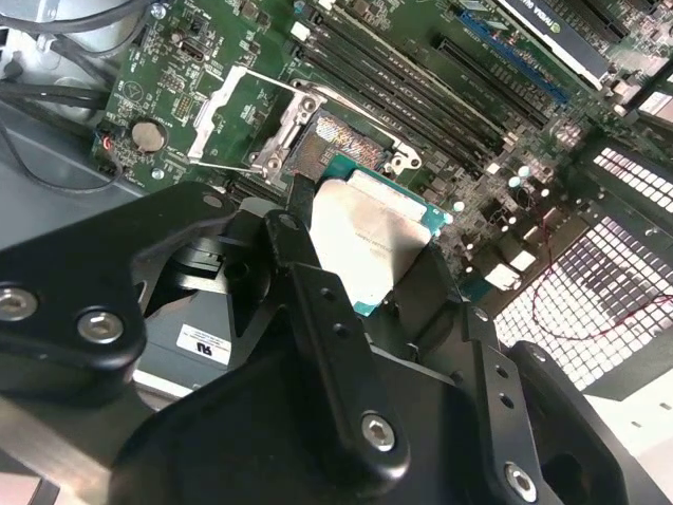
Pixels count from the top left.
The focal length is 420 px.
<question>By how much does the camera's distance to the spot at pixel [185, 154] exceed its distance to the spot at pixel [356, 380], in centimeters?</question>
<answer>21.5 centimetres.</answer>
